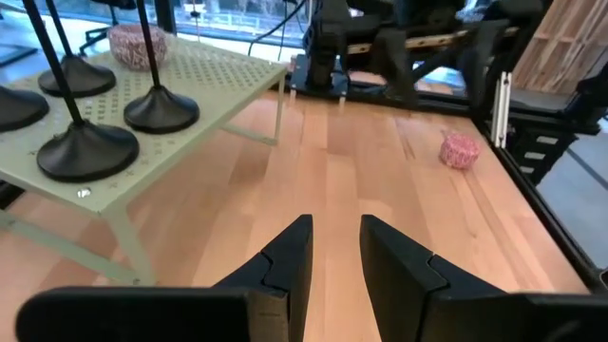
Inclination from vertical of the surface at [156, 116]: 60°
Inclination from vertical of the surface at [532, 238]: 90°
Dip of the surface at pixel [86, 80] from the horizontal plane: 23°
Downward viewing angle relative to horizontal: 40°
